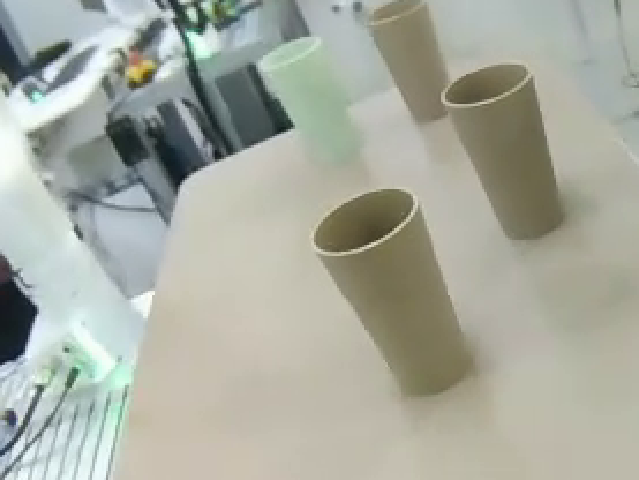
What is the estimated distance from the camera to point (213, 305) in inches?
38.35

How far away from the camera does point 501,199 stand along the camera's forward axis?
31.30 inches

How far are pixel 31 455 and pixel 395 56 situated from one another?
2.514ft

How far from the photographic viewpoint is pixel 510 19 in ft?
13.427

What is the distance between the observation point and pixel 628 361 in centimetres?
61.0

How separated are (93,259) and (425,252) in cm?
72.8

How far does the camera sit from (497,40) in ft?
12.802

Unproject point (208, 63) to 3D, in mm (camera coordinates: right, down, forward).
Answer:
(-372, -574, 2680)

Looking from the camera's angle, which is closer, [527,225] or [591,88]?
[527,225]

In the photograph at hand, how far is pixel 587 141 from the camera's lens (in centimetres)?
91.5

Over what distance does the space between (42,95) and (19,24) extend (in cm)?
258.6

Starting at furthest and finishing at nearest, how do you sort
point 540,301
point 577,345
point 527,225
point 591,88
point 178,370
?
point 591,88
point 178,370
point 527,225
point 540,301
point 577,345

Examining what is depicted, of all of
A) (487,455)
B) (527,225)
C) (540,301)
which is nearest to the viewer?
(487,455)

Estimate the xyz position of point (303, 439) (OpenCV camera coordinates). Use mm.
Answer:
(-17, 171, 708)

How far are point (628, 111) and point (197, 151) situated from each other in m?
1.606

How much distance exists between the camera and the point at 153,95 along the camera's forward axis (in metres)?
2.690

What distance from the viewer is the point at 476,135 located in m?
0.755

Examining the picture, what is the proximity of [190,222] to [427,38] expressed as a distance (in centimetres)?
42.6

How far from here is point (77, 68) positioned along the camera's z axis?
318.1cm

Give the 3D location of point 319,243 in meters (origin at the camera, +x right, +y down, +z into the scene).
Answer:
(0.000, 0.003, 0.648)

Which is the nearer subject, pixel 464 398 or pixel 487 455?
pixel 487 455

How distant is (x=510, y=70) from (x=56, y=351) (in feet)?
2.637

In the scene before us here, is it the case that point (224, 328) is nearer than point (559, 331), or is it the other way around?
point (559, 331)
